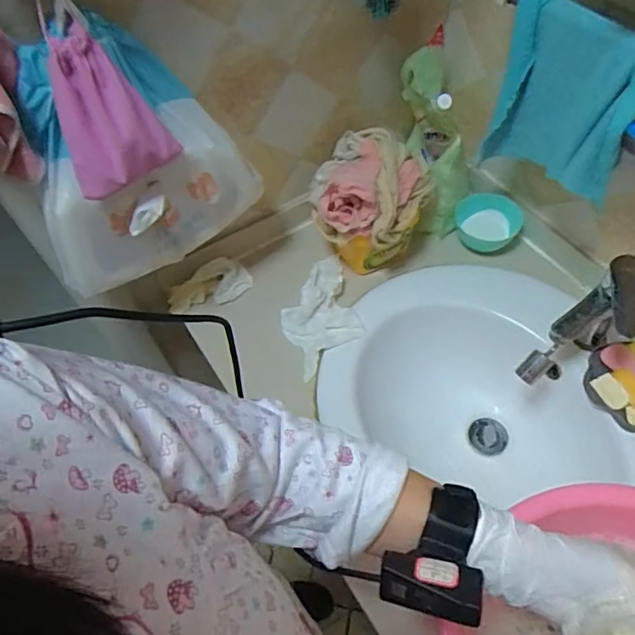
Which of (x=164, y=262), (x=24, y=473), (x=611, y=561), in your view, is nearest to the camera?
(x=24, y=473)

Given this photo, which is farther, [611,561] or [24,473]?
[611,561]

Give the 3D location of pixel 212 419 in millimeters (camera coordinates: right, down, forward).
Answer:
(-72, 69, 364)

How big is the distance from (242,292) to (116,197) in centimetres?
29.6

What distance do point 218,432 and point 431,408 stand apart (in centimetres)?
53.1

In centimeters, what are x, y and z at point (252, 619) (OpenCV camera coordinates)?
(-3.5, 16.2, 28.8)

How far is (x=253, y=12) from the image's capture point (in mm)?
609

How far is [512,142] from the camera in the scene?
0.678m

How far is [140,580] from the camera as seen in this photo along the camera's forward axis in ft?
0.828

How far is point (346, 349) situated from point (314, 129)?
322 mm

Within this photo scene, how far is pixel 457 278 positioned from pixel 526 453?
284 mm

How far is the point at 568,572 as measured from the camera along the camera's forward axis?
382 millimetres

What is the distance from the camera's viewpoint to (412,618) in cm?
58.9

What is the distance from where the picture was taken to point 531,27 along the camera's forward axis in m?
0.562

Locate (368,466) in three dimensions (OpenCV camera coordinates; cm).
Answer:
(3.8, 11.2, 40.4)

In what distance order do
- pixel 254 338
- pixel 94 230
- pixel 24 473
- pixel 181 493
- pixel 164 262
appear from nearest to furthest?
pixel 24 473 < pixel 181 493 < pixel 94 230 < pixel 164 262 < pixel 254 338

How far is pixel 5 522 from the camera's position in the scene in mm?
207

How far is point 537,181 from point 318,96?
381 mm

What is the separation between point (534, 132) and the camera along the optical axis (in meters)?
0.648

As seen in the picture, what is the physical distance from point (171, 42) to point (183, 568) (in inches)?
22.04

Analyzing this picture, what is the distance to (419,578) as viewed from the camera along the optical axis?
0.366 metres

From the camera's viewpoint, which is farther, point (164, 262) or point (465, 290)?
point (465, 290)

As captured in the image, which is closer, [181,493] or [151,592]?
[151,592]
